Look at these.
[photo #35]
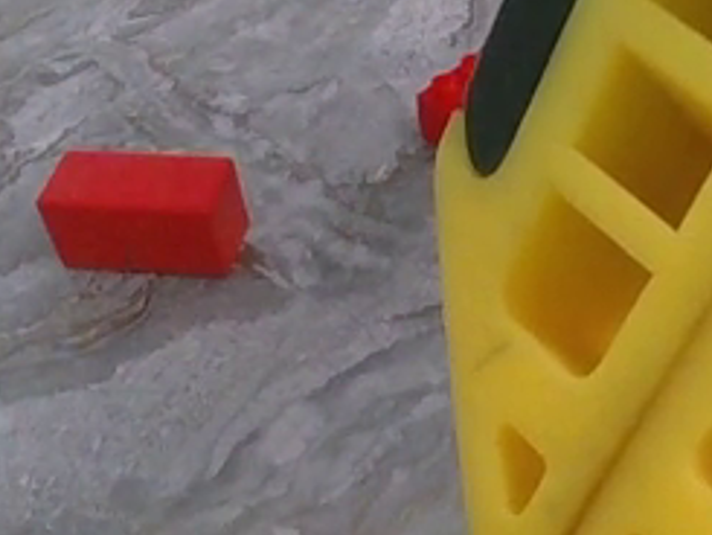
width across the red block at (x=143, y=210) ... 40 millimeters.
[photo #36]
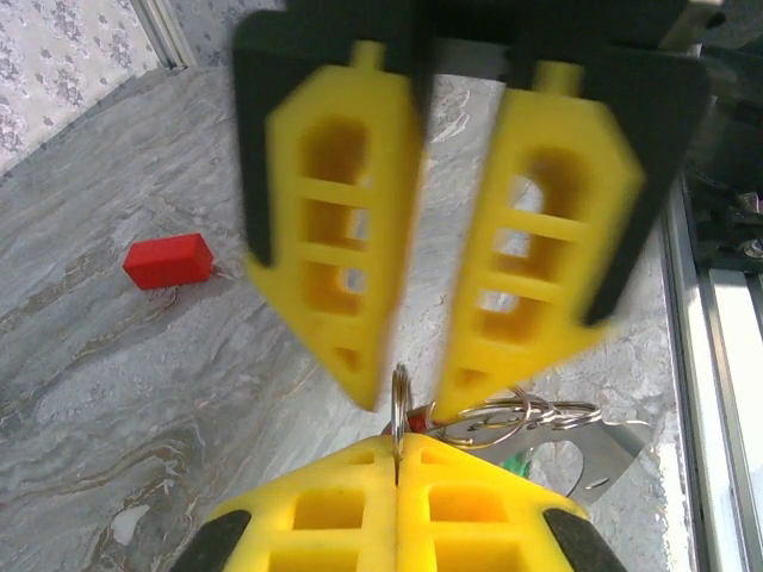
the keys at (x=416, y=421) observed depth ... 99 millimeters.
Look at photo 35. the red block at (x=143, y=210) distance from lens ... 368 millimeters.
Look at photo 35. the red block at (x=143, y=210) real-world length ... 67 millimeters.
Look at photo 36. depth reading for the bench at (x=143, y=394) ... 323 millimeters.
